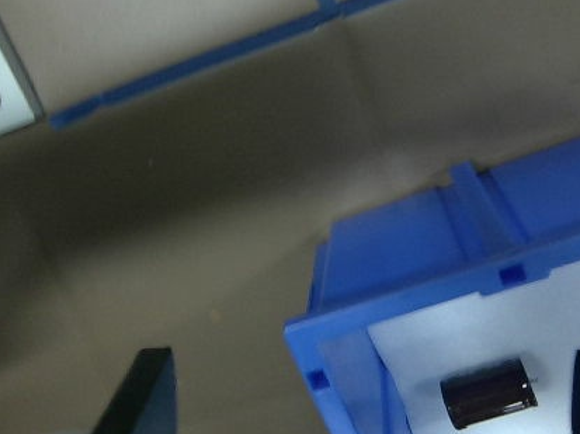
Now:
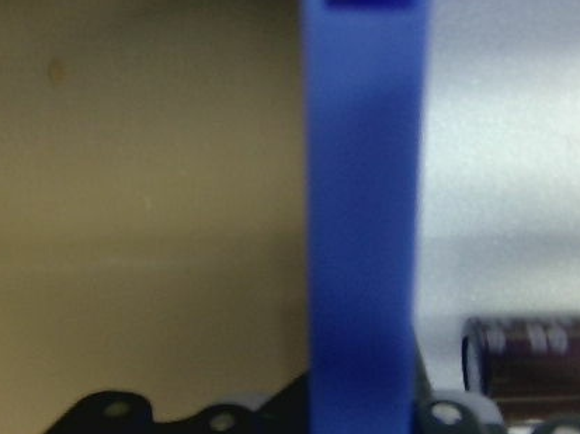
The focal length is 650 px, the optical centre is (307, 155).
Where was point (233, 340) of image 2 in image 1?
out of view
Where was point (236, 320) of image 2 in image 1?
hidden
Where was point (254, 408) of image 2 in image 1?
on the gripper
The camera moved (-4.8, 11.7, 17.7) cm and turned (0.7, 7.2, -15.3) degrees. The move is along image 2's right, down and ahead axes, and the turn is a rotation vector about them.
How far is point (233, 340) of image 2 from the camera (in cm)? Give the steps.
In image 1: out of view, so can't triangulate
Depth by eye ≈ 27.5 cm
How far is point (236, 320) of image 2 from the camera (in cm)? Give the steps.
In image 1: hidden, so can't triangulate
Depth by eye ≈ 27.3 cm
